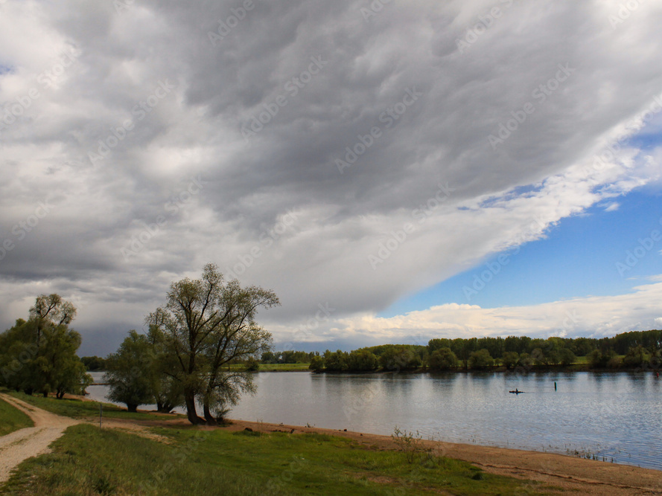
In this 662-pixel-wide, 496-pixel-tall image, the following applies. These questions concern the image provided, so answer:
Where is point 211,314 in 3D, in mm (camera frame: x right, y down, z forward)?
(-12373, 6916, 40912)

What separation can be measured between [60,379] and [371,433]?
46910 millimetres

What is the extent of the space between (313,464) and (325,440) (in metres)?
11.8

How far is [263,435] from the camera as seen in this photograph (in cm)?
3639

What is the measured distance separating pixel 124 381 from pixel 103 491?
47.6 metres

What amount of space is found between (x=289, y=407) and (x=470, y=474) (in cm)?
5320

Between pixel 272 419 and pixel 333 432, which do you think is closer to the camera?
pixel 333 432

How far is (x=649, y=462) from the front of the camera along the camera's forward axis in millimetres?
29301

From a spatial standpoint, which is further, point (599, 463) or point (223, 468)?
point (599, 463)

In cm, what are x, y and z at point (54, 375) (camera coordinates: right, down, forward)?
(-3952, 1843, 5652)

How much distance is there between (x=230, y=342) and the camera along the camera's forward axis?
4080cm

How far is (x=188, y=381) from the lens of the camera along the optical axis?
37.4 m

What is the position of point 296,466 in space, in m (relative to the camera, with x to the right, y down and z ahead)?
(-2.05, 12.76, 23.11)

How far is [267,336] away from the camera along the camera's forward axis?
40.9m

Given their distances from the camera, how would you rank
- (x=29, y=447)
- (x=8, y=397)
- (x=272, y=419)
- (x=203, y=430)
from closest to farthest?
(x=29, y=447) → (x=203, y=430) → (x=8, y=397) → (x=272, y=419)

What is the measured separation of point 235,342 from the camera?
40.6 metres

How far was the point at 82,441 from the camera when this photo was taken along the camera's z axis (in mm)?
19391

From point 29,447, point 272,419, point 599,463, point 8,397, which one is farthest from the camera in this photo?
point 272,419

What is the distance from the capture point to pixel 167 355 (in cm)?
3992

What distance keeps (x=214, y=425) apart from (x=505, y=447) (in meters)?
27.8

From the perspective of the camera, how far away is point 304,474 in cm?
2111

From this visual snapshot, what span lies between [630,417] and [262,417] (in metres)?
48.2

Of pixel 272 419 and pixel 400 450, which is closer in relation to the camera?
pixel 400 450
